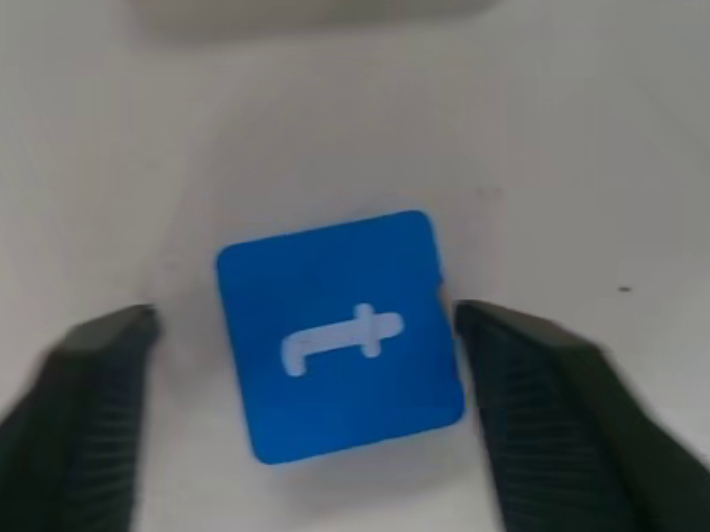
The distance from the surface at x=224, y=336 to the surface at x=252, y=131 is 3 cm.
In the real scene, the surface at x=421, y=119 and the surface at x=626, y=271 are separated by 4 cm, point to point.
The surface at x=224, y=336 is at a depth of 11 cm.
